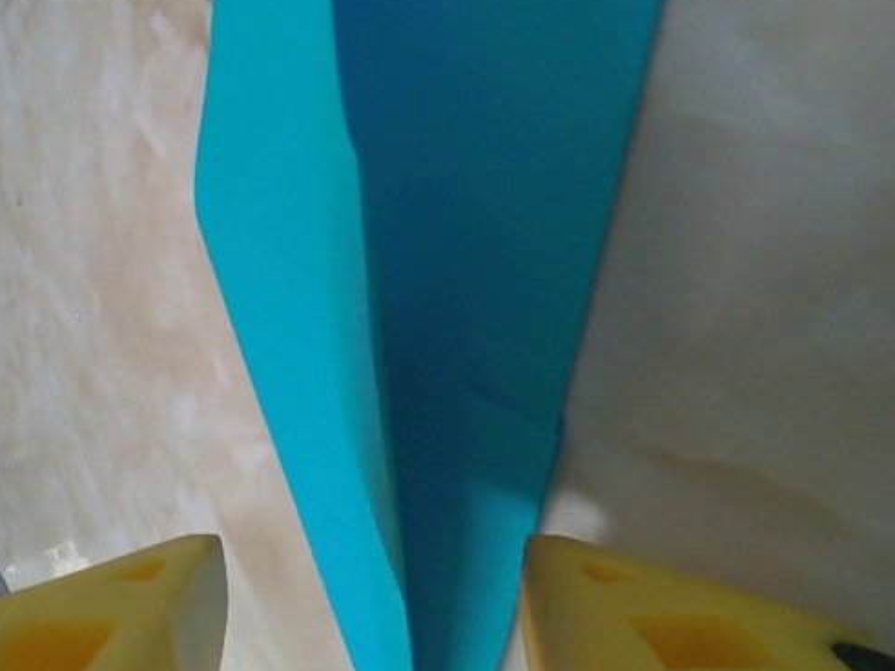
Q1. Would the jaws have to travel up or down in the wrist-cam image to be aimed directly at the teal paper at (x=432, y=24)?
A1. up

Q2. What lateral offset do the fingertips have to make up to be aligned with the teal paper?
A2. right: 0.009 metres

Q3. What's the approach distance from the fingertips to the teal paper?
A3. 0.041 metres

